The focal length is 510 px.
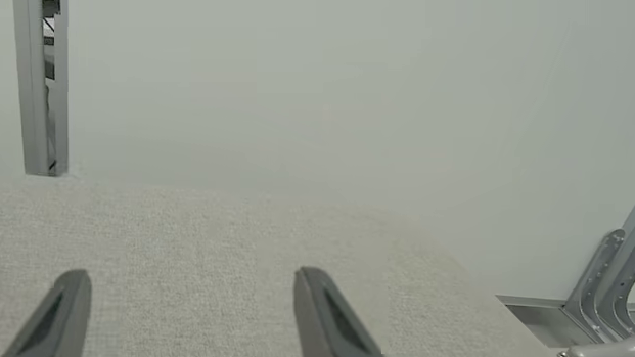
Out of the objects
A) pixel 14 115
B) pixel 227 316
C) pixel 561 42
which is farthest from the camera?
pixel 561 42

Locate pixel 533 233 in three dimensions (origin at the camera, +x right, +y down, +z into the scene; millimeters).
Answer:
(309, 83, 844)

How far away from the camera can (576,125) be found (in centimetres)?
77.8

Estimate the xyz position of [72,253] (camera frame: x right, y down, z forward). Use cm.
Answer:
(-15.4, 4.8, 29.3)

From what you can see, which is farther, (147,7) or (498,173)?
(498,173)

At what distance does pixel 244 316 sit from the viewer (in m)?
0.296

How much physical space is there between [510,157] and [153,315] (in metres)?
0.616

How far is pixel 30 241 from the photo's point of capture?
0.957ft

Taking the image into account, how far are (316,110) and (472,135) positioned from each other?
222 millimetres

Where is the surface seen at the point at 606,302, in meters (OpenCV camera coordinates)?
(0.474, 0.210, 0.976)

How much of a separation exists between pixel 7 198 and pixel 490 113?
600 mm

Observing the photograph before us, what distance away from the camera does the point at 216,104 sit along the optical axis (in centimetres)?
59.3

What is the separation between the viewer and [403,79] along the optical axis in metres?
0.665

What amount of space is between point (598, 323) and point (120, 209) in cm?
90.4

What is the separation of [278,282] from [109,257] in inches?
4.42

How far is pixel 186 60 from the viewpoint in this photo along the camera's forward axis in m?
0.565

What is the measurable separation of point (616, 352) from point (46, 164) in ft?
2.884

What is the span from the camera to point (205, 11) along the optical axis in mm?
555

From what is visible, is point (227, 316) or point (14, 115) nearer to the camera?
point (227, 316)

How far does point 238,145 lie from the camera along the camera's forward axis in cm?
62.2

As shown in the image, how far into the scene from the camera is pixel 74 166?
1.838 feet

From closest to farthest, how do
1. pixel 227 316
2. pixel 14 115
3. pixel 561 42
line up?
pixel 227 316 → pixel 14 115 → pixel 561 42
